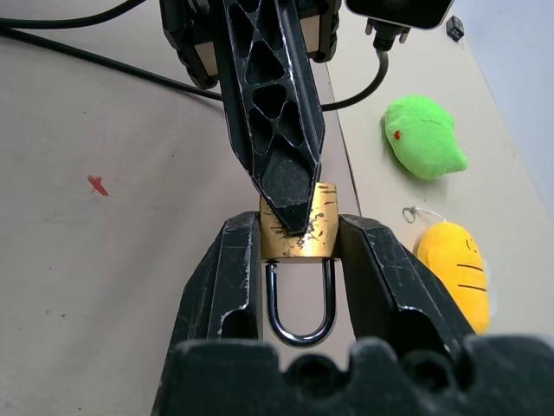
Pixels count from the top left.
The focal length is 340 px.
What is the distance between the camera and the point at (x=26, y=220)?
7.1 inches.
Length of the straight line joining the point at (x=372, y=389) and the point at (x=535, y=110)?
25.4 inches.
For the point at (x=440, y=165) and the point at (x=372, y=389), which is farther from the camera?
The point at (x=440, y=165).
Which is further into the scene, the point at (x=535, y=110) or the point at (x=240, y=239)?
The point at (x=535, y=110).
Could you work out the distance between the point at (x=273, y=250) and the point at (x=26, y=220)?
6.2 inches.
